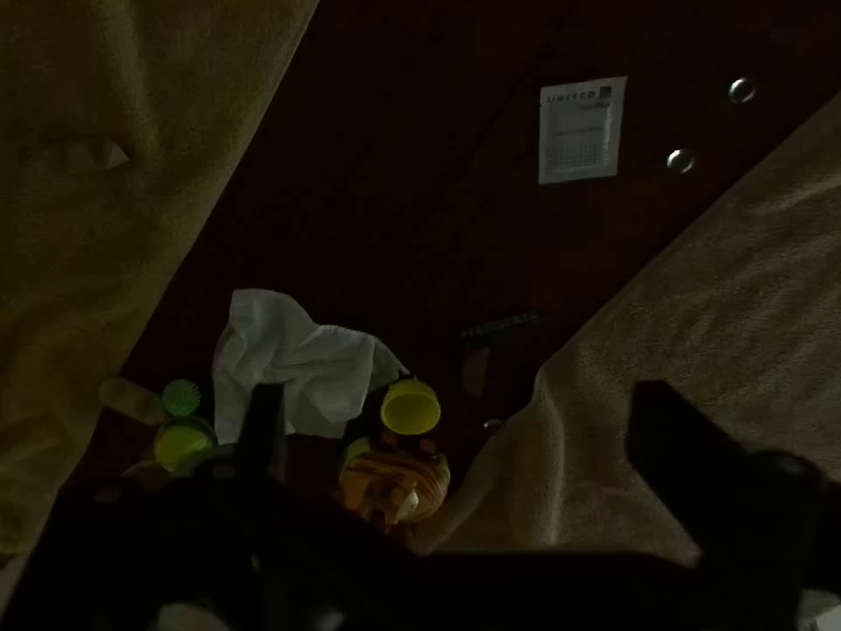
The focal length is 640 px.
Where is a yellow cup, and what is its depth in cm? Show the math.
Location: (410, 410)
Edges: (381, 401), (441, 413)
Size in the image = √((441 − 381)² + (413 − 401)²) = 61 px
True size ≈ 6.2 cm
Depth = focal length × true size ÷ size in the image = 640 × 6.2 ÷ 61 = 65.0 cm
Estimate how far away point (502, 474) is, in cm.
72.1
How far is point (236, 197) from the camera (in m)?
0.56
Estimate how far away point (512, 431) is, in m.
0.69
